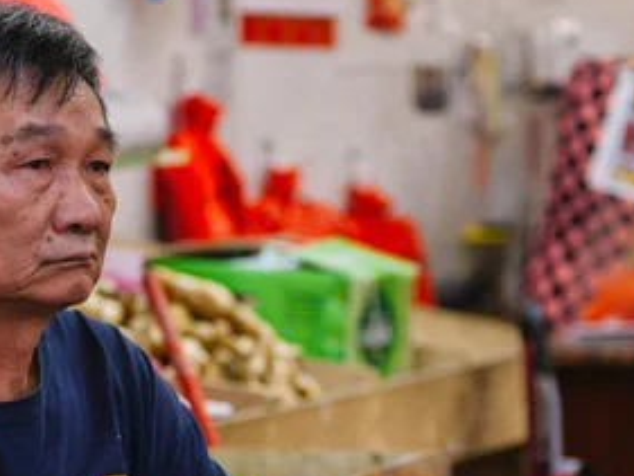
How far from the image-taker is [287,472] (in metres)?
3.50

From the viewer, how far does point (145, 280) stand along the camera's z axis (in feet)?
13.5

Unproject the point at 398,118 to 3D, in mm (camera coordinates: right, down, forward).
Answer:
(237, -348, 6702)

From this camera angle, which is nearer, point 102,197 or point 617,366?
point 102,197

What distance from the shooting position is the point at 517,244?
7.30 meters

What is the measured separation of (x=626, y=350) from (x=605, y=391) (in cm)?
12

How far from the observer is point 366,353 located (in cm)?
487

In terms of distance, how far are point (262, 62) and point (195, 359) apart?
78.0 inches

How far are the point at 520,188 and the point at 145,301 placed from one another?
335 centimetres

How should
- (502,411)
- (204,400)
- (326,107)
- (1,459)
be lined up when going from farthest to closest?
(326,107) → (502,411) → (204,400) → (1,459)

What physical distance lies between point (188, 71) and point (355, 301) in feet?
3.85

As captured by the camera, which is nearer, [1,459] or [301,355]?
[1,459]

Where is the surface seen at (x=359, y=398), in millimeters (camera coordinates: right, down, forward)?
(83, 310, 4442)

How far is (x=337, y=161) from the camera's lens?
6.38 metres

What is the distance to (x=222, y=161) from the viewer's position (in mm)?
5583

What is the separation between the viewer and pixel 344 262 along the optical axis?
4.85m

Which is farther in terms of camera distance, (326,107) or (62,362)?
(326,107)

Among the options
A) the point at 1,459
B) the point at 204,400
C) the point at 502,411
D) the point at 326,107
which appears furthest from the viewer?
the point at 326,107

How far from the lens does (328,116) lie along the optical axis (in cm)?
633

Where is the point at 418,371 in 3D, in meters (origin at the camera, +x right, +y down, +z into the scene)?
(0.22, 0.29, 5.01)

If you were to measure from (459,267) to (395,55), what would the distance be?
776 mm

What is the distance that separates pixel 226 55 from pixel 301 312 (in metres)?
1.32

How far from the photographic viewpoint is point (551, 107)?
24.5 feet
